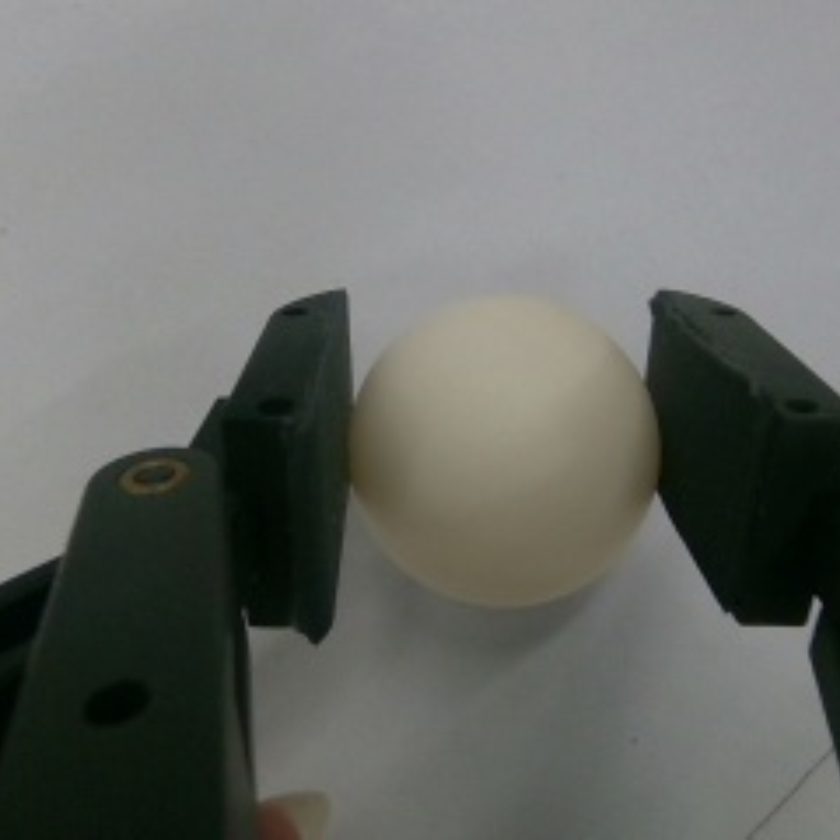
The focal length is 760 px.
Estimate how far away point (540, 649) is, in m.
0.11
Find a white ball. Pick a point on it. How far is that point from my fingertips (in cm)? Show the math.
Where the fingertips would meet: pixel (484, 387), depth ≈ 10.8 cm
White ball: pixel (505, 421), depth ≈ 7.9 cm
Ahead = object depth − fingertip depth = 7.9 − 10.8 = -2.9 cm
Right of the fingertips ≈ 0.1 cm
Down from the fingertips ≈ 0.5 cm
Straight-line distance = √(ahead² + right² + down²) = √((-2.9)² + 0.1² + 0.5²) = 2.9 cm
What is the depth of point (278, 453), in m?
0.08
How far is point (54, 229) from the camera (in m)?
0.12
